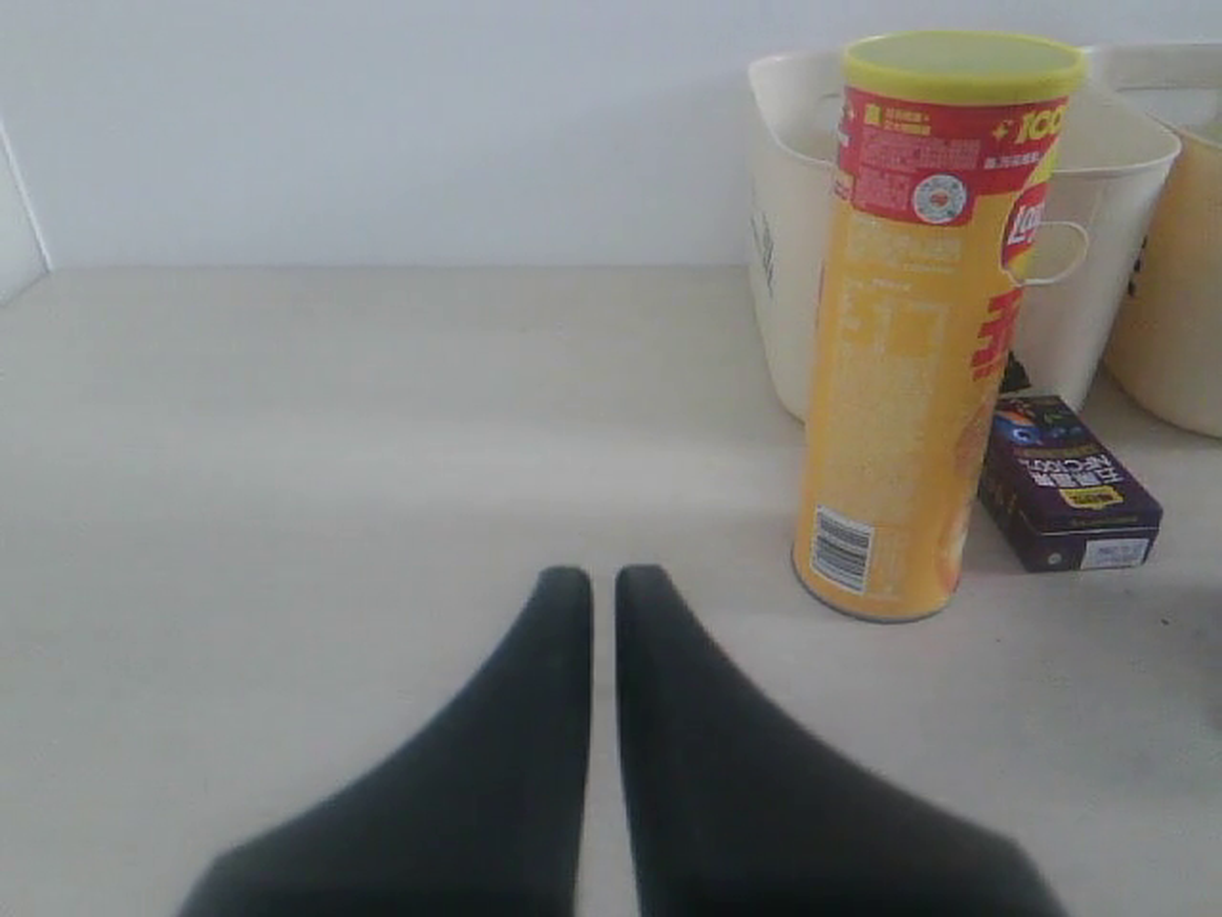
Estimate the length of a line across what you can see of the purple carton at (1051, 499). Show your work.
True size ≈ 5.7 cm
Endpoints: (1008, 540), (1106, 449)
Size in pixels = √((1106 - 1008)² + (540 - 449)²) = 134 px
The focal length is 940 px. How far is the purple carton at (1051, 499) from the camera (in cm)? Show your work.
Distance from the camera = focal length × true size / size in pixels = 940 × 5.7 / 134 = 40.0 cm
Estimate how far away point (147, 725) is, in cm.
33.6
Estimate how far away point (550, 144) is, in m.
0.633
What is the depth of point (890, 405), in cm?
32.0
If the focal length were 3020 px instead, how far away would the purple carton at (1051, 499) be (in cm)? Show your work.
Distance from the camera = focal length × true size / size in pixels = 3020 × 5.7 / 134 = 128.5 cm
